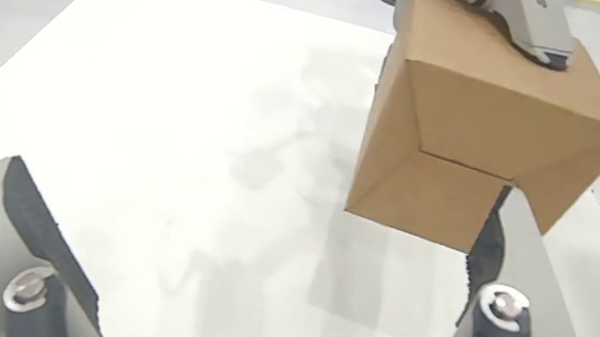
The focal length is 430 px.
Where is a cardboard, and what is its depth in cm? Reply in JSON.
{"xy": [466, 120], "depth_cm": 15.2}
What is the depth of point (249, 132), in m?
0.391
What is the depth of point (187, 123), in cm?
38.3
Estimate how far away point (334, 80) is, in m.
0.481
